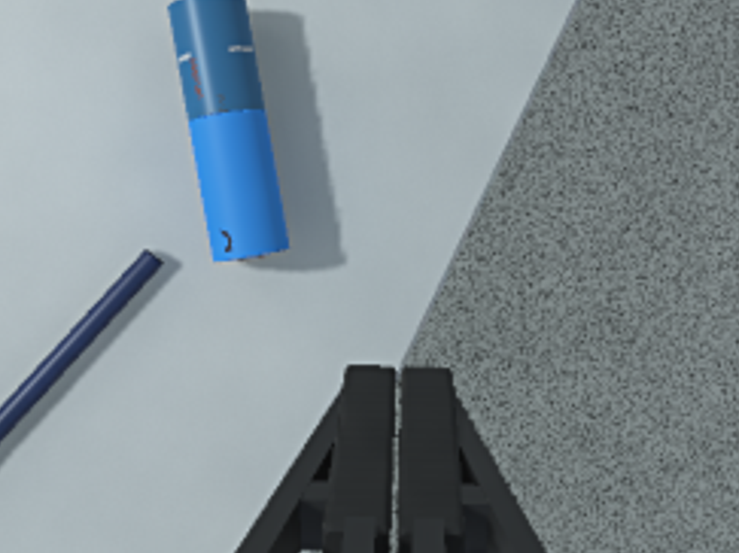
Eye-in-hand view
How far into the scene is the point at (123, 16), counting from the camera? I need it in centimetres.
24.0
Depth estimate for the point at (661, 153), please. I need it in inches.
37.0
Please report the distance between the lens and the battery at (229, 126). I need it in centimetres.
22.6
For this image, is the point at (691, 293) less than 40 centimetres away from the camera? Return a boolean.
False
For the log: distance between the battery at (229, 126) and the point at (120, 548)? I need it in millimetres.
121
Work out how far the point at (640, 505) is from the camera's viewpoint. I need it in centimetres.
96.1
